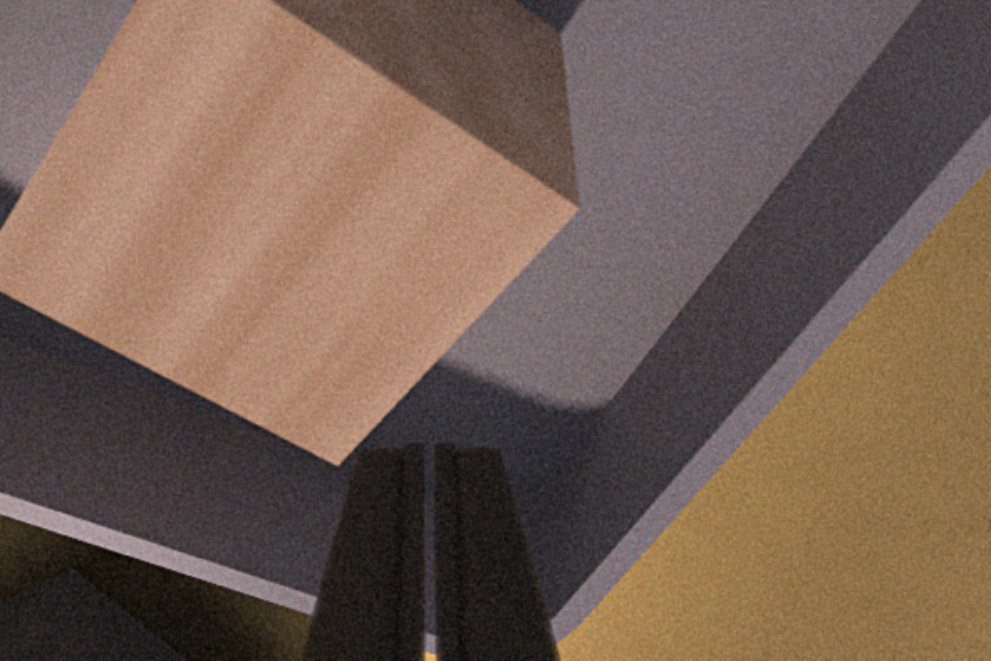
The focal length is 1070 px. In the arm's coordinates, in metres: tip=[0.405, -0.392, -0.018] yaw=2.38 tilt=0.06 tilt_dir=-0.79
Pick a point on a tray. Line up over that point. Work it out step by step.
Tray: pixel (626, 349)
Going straight down, the gripper lands at: (444, 289)
Gap right in the picture ≈ 0.034 m
Gap up in the picture ≈ -0.055 m
Picture right, in the arm's axes = (cos(yaw), sin(yaw)) = (cos(2.38), sin(2.38)) = (-0.724, 0.690)
Picture up, in the arm's axes = (-sin(yaw), cos(yaw)) = (-0.690, -0.724)
Move = gap right × picture right + gap up × picture up = 0.034 × (-0.724, 0.690) + (-0.055) × (-0.690, -0.724) = (0.013, 0.063) m
Target = tip + move = (0.405, -0.392) + (0.013, 0.063) = (0.418, -0.329) m
Length of the move = √(0.013² + 0.063²) = 0.064 m
Already lined up (within 0.02 m)? 0.064 ≥ 0.02, so no
